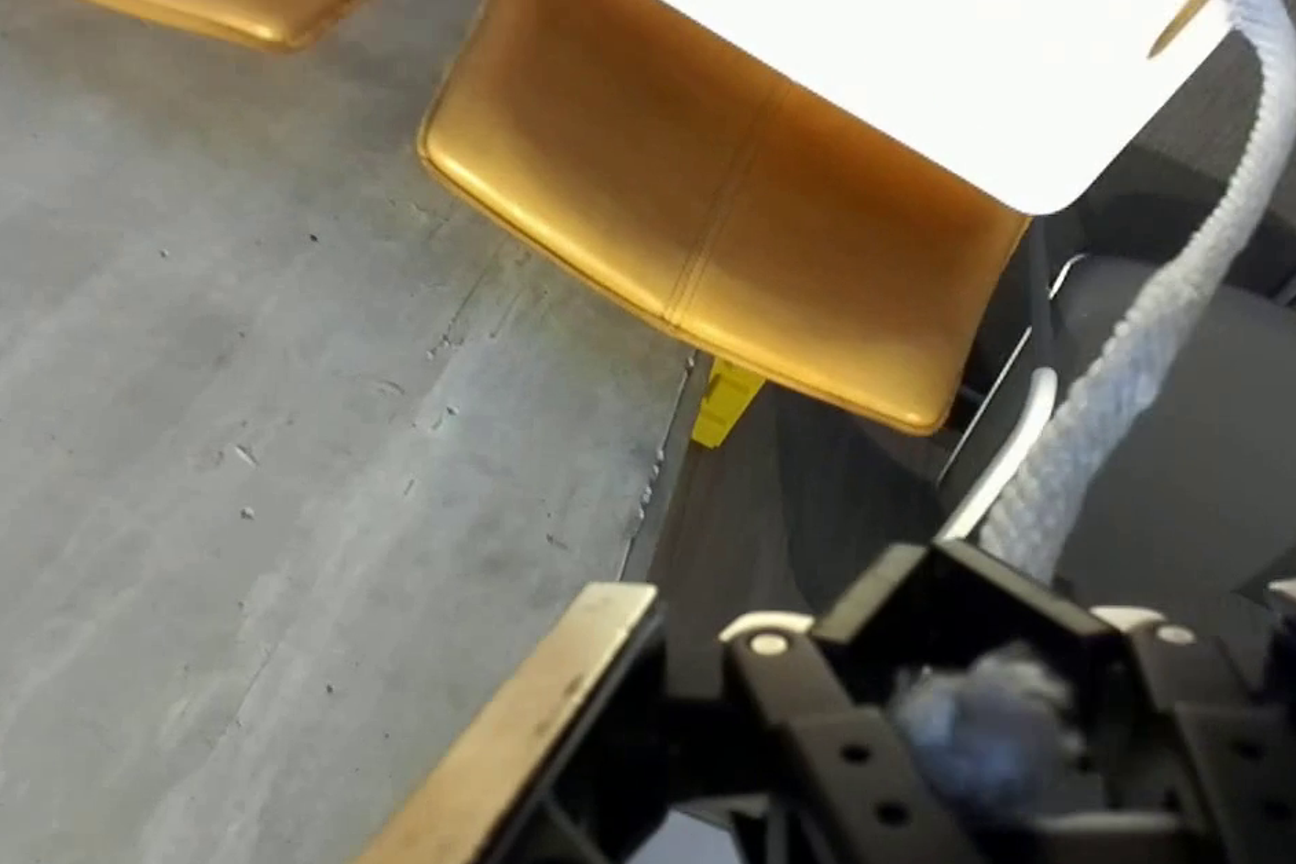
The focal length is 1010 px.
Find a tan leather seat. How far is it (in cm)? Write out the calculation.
Pixel: (795, 246)
Opposite edges: (464, 49), (968, 347)
Size in pixels = sqrt((968 - 464)**2 + (347 - 49)**2) = 586 px
Actual size ~ 35.8 cm
Distance from the camera = focal length * actual size / size in pixels = 1010 * 35.8 / 586 = 61.7 cm
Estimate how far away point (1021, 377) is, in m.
1.137
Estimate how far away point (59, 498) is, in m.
0.468
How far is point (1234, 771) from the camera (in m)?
0.093
